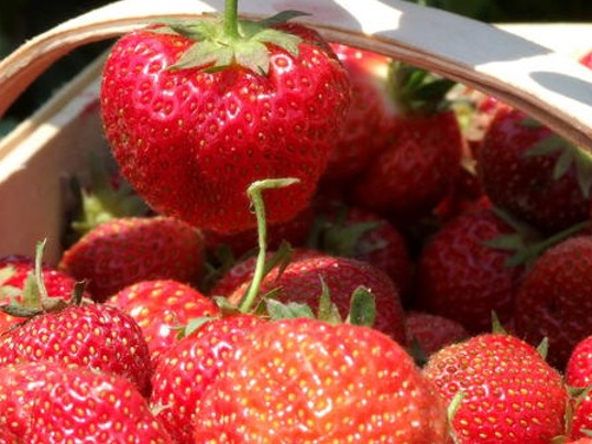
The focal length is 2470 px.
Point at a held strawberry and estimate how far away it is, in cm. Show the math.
Position in the image: (225, 108)
Endpoints: (150, 204), (291, 13)
Apparent size = √((291 − 150)² + (204 − 13)²) = 237 px
Physical size ≈ 3.8 cm
Distance from the camera = focal length × physical size ÷ apparent size = 2470 × 3.8 ÷ 237 = 39.6 cm
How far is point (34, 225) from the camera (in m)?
0.468
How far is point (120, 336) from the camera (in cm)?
39.1
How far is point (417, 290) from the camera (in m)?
0.471
